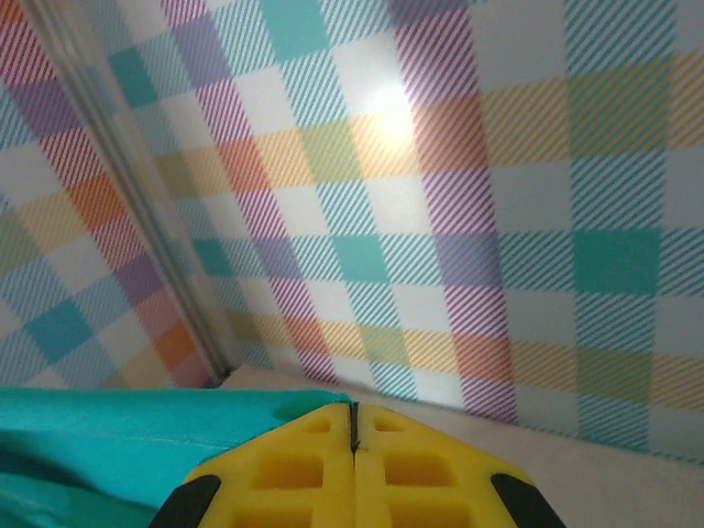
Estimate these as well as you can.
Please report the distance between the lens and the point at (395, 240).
The distance between the lens and the point at (395, 240) is 64.4 cm.
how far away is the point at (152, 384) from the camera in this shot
The estimated depth of the point at (152, 384) from the camera is 92.2 cm.
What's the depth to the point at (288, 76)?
From the viewpoint of this photo, the point at (288, 76) is 59.0 cm away.
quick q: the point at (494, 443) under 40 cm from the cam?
No
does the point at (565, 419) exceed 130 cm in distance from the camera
No
